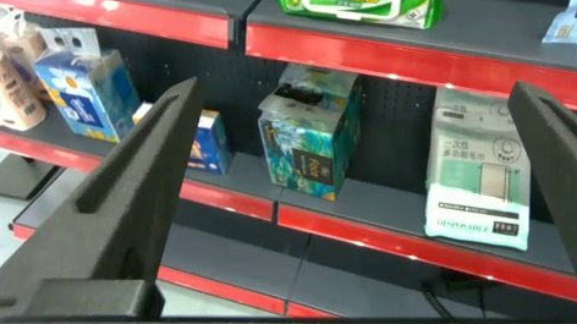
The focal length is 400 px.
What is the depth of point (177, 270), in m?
0.956
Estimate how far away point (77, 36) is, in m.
0.726
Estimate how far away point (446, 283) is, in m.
0.983
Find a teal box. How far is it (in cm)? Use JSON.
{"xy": [88, 83], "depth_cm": 72.2}
